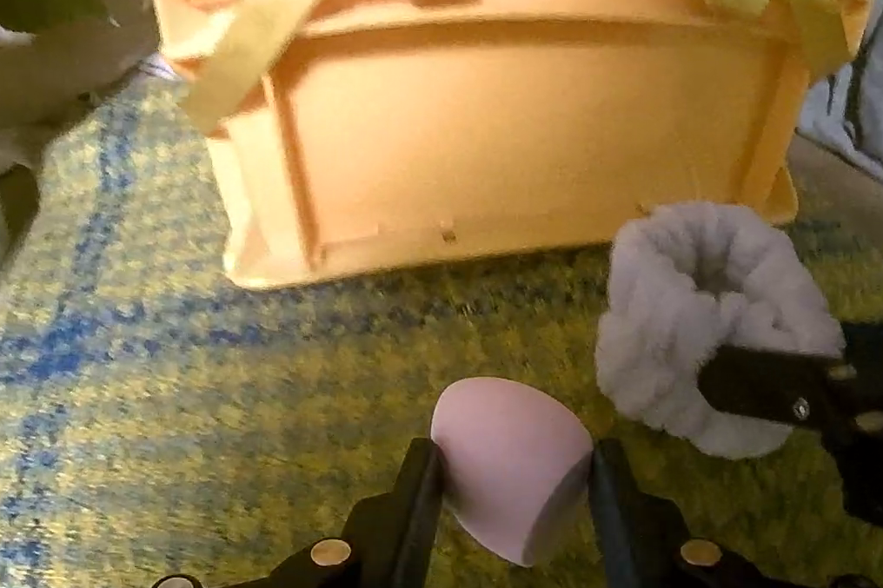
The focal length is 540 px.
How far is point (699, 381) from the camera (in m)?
0.140
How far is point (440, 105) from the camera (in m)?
0.179
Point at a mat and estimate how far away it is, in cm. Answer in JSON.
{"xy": [191, 423], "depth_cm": 16.7}
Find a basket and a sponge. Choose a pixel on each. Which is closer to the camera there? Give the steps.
Basket: at (521, 145), depth: about 20.2 cm
Sponge: at (513, 475), depth: about 10.7 cm
Compare the depths: 10.7 < 20.2
Closer to the camera: sponge
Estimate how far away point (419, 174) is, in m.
0.201
